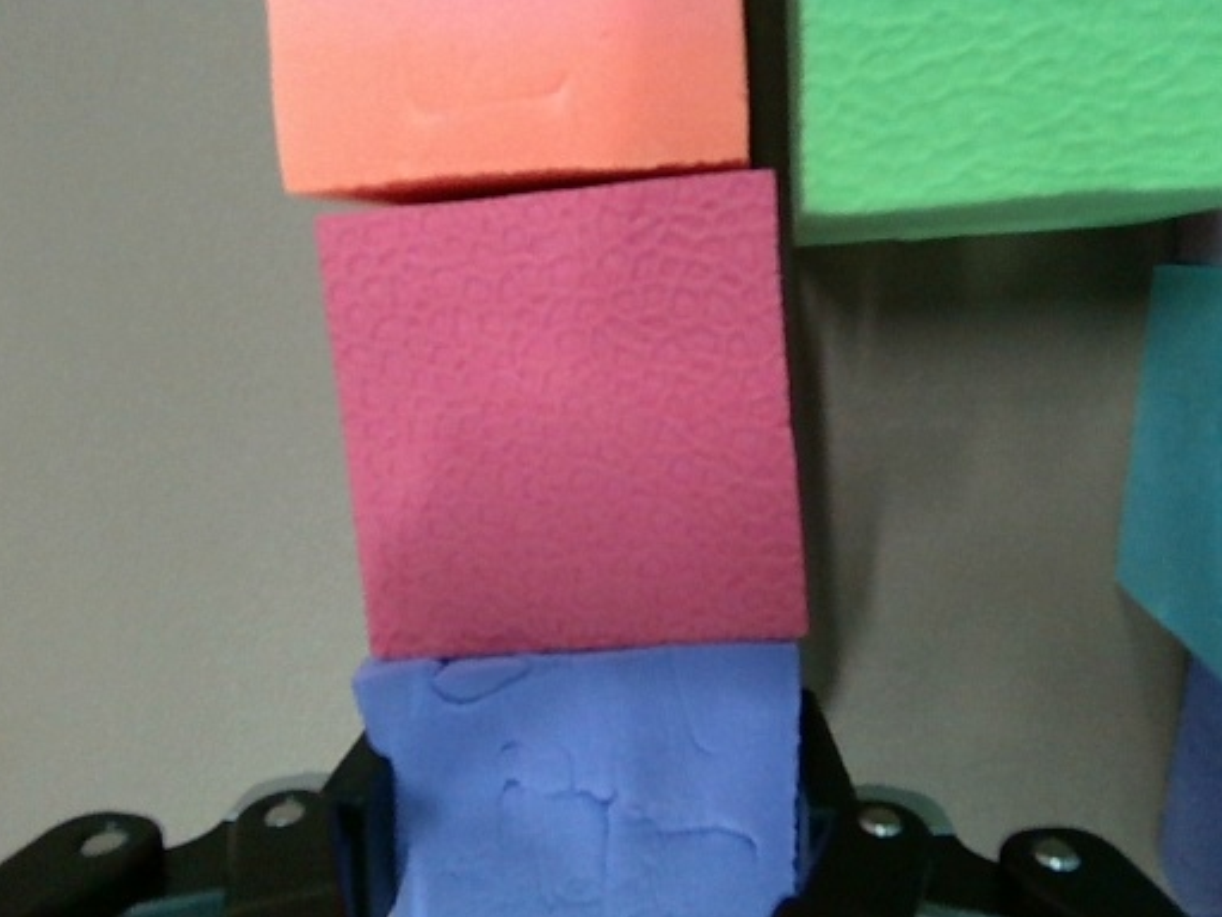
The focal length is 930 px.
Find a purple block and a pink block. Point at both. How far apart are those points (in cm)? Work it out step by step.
Purple block: pixel (595, 803), depth ≈ 12.3 cm
Pink block: pixel (564, 385), depth ≈ 11.4 cm
Difference across the image ≈ 5.6 cm
Depth difference = 12.3 - 11.4 = 0.9 cm
Straight-line distance = √(difference across the image² + depth difference²) = √(5.6² + 0.9²) = 5.7 cm
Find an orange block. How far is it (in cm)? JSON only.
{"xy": [504, 5], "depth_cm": 11.0}
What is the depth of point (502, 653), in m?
0.120
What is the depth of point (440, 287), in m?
0.114
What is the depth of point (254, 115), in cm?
17.4
